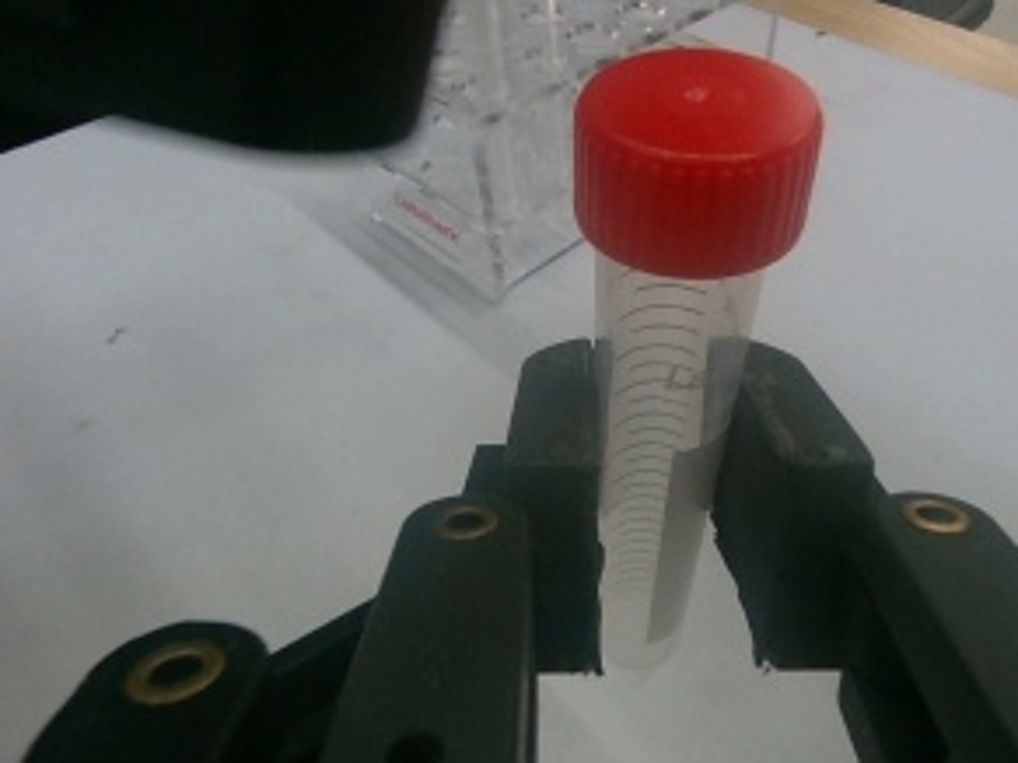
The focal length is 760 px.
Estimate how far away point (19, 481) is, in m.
0.225
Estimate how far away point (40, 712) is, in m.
0.181
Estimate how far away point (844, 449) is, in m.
0.079
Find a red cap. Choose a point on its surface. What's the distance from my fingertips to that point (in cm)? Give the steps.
Where the fingertips would meet: pixel (660, 471), depth ≈ 11.2 cm
Red cap: pixel (697, 117), depth ≈ 6.3 cm
Ahead = object depth - fingertip depth = 6.3 - 11.2 = -4.9 cm
Right of the fingertips ≈ -0.1 cm
Down from the fingertips ≈ -3.3 cm
Straight-line distance = √(ahead² + right² + down²) = √((-4.9)² + (-0.1)² + (-3.3)²) = 5.9 cm
